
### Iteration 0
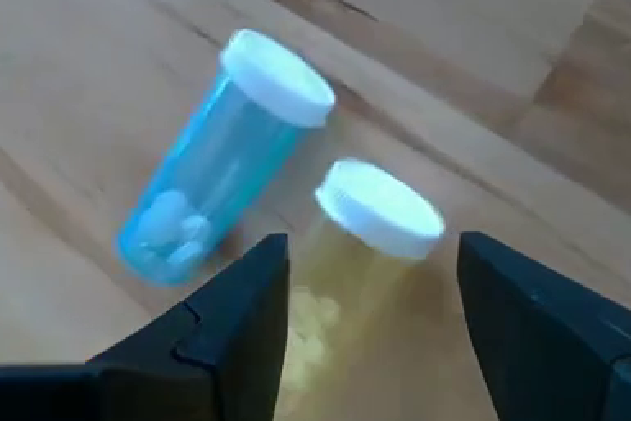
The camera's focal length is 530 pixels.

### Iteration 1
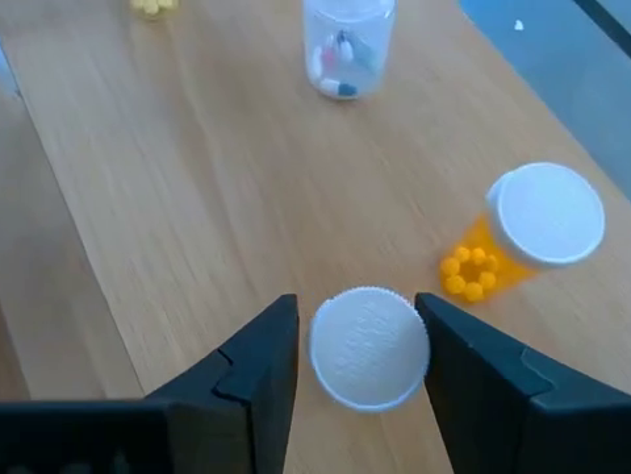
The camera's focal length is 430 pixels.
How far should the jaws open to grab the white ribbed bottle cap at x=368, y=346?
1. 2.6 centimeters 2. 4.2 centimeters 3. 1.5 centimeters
1
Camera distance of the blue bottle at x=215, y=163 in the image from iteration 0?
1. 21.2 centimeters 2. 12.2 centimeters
2
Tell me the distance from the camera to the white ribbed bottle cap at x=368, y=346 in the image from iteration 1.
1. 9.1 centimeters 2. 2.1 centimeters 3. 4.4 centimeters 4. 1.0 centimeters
1
